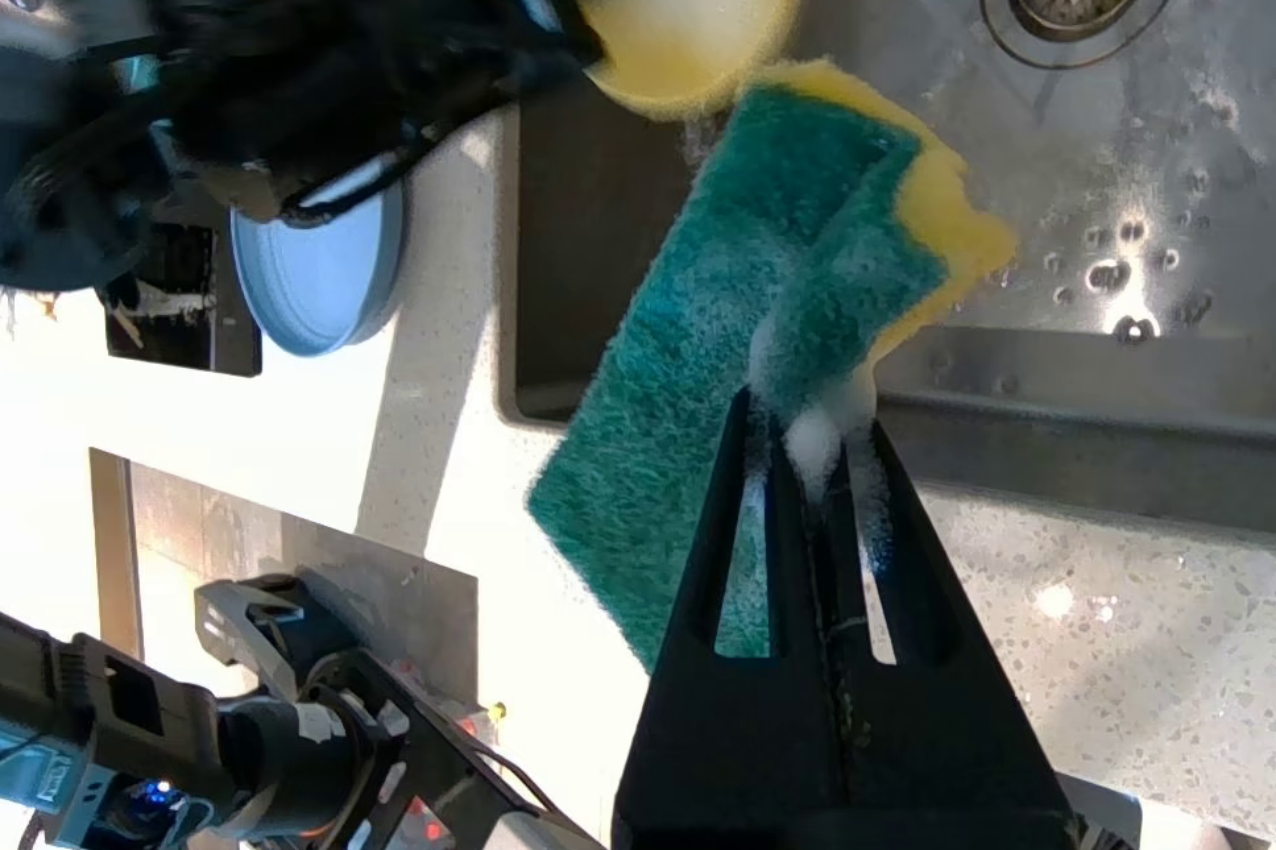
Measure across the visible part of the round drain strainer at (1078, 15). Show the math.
Actual size ≈ 9.5 cm
Edges: (984, 15), (1158, 15)
Size in pixels = 1158 - 984 = 174 px
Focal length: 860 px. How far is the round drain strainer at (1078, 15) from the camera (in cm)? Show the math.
Distance = focal length · actual size / size in pixels = 860 · 9.5 / 174 = 47.0 cm
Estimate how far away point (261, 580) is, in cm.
225.3
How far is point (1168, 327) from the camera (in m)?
0.462
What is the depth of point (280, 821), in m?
0.550
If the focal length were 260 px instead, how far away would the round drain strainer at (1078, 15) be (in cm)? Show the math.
Distance = focal length · actual size / size in pixels = 260 · 9.5 / 174 = 14.2 cm
